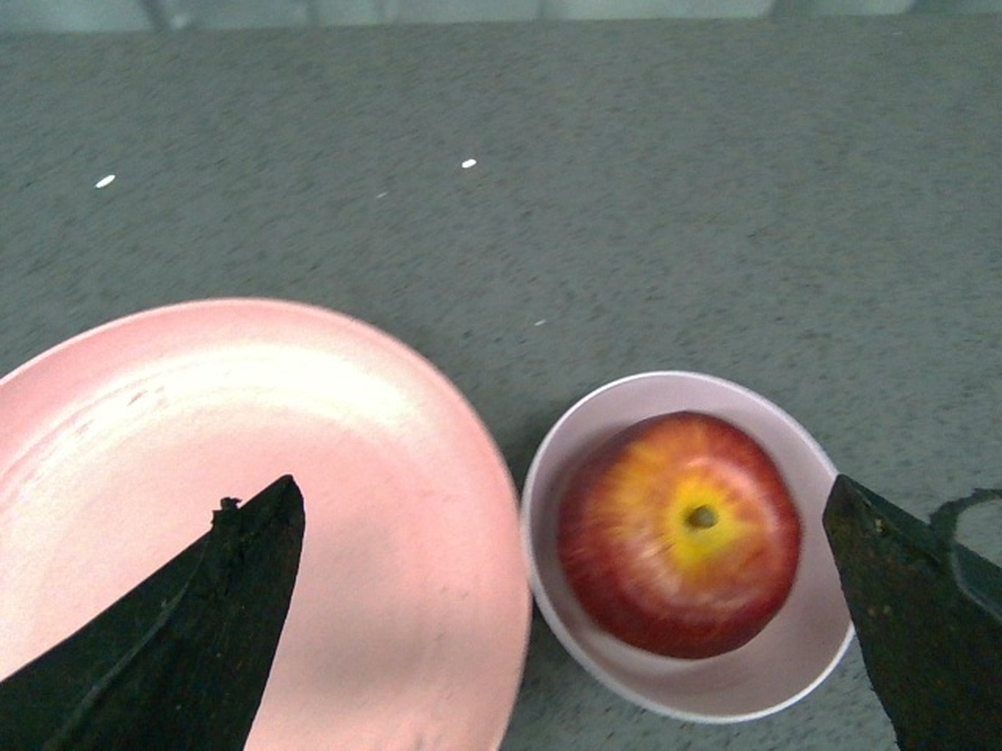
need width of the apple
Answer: 0.077 m
